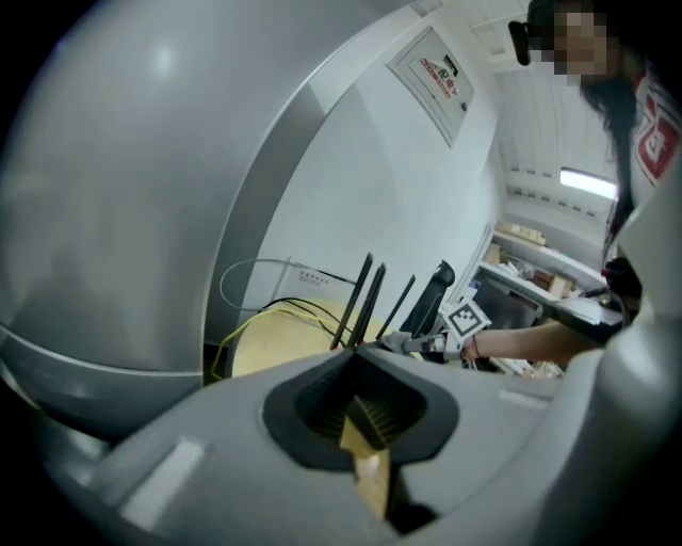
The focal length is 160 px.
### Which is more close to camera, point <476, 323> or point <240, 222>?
point <476, 323>

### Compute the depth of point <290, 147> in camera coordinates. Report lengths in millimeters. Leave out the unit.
364

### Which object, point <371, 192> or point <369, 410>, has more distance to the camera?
point <371, 192>

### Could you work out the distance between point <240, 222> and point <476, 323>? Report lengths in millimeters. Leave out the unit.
606

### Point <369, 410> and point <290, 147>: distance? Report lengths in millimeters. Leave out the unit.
535

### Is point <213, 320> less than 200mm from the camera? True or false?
false

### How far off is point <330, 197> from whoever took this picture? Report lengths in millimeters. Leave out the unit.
469

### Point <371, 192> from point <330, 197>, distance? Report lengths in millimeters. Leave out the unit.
149

